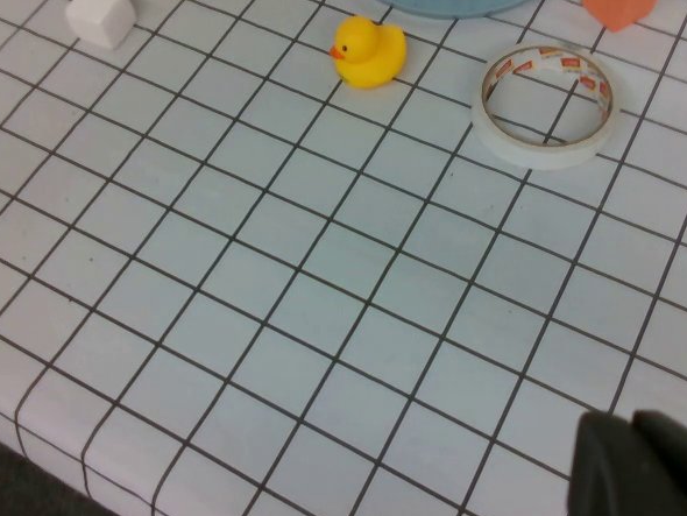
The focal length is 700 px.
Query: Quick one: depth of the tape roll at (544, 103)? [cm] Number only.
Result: 48.2
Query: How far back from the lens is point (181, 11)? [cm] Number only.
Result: 53.9
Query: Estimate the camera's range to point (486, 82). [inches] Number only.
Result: 18.8
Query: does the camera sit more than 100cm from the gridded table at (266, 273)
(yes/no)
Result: No
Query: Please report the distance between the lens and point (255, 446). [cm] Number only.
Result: 38.4
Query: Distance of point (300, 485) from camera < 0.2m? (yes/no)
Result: No
